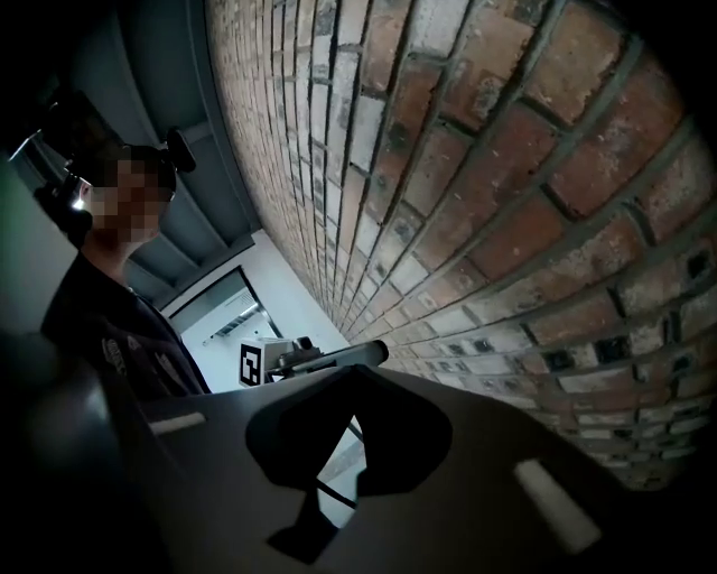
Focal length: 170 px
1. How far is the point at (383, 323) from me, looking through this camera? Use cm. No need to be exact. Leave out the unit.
57
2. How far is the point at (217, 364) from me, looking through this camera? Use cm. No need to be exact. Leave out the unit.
210
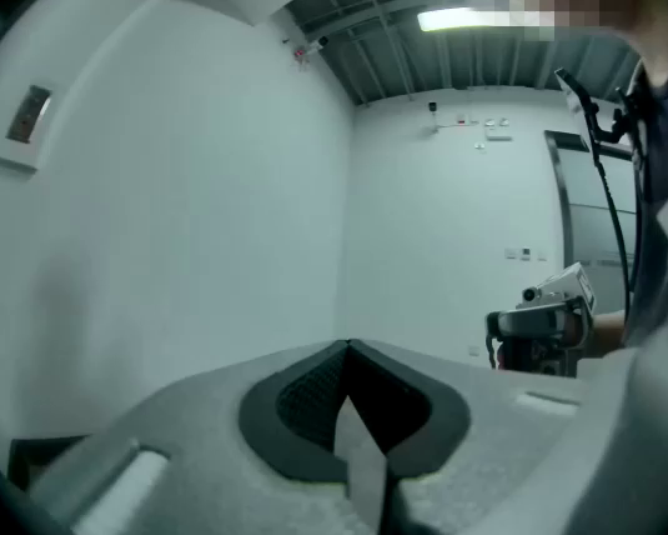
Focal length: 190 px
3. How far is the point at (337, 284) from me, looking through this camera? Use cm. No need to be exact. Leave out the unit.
163
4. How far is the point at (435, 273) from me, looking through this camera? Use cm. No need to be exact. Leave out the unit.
130
